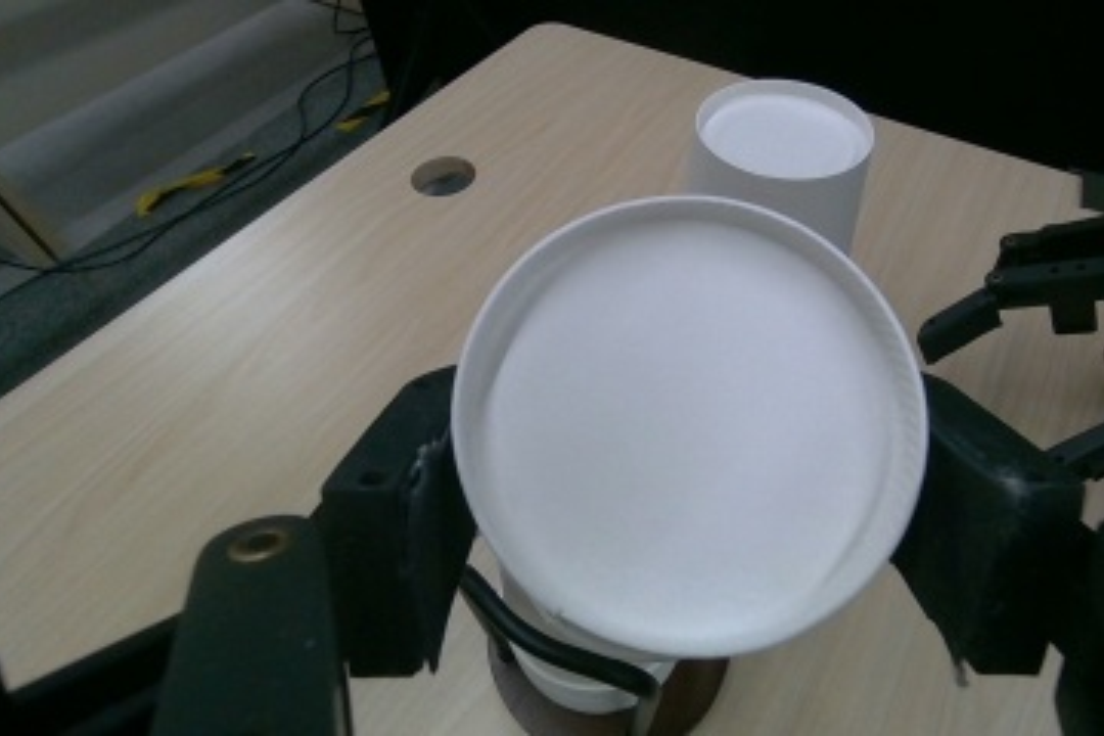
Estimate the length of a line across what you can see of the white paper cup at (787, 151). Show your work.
True size ≈ 5.4 cm
Opposite edges: (697, 116), (862, 181)
Apparent size = √((862 - 697)² + (181 - 116)²) = 177 px
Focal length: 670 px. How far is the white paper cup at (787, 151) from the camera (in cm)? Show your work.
Depth = focal length · true size / apparent size = 670 · 5.4 / 177 = 20.4 cm
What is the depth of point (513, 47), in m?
0.62
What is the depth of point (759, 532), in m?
0.08
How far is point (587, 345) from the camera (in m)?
0.08
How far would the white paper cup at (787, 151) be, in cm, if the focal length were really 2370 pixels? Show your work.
Depth = focal length · true size / apparent size = 2370 · 5.4 / 177 = 72.3 cm
